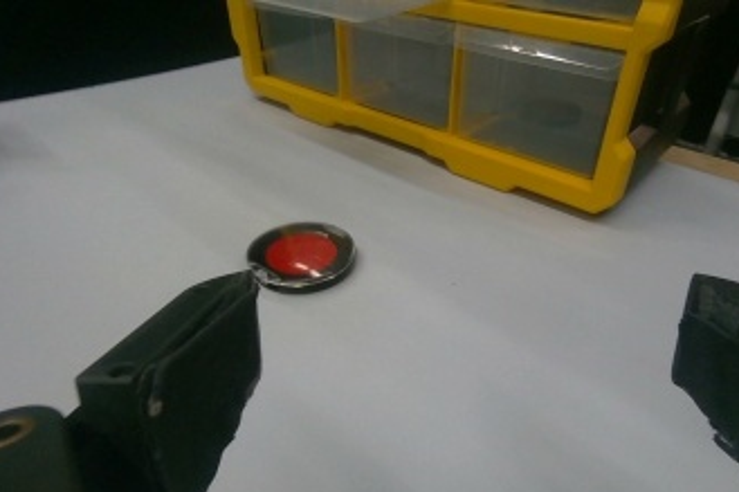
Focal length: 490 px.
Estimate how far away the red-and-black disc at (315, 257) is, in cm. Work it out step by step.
Real span ≈ 6.0 cm
Opposite edges: (248, 257), (353, 257)
Span in the image = 353 − 248 = 105 px
Depth = focal length × real span / span in the image = 490 × 6.0 / 105 = 28.0 cm
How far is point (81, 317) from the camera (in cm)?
24.4
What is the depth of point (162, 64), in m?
0.669
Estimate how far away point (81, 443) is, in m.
0.059
